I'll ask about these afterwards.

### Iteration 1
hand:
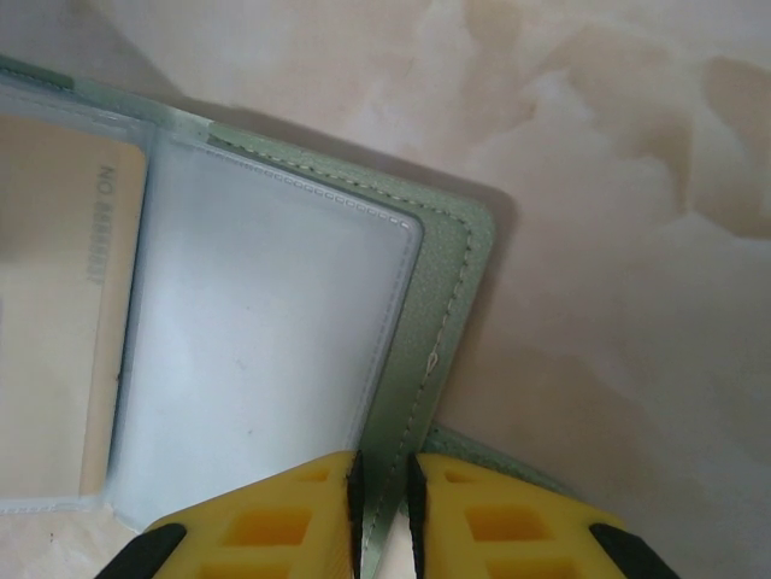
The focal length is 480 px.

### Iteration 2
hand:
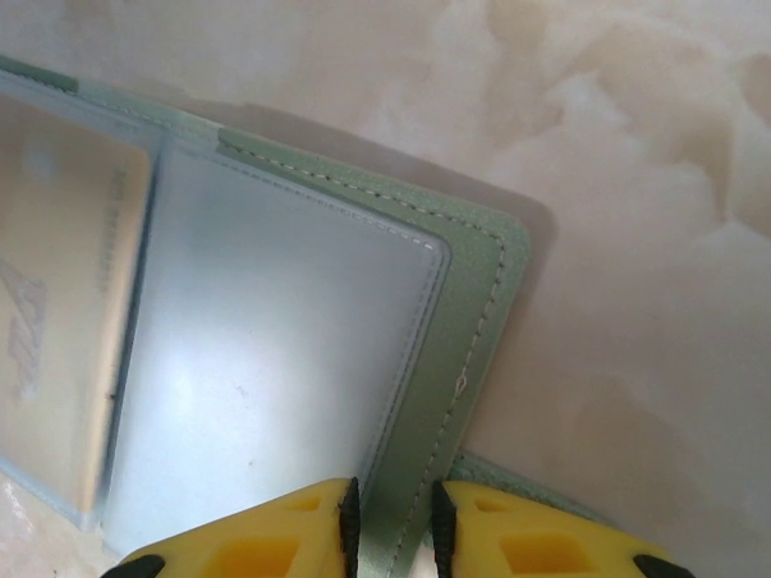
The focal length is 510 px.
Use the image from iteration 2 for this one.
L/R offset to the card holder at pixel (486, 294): 0.014 meters right
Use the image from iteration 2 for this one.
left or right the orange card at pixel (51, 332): left
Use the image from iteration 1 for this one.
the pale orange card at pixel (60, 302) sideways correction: 0.066 meters left
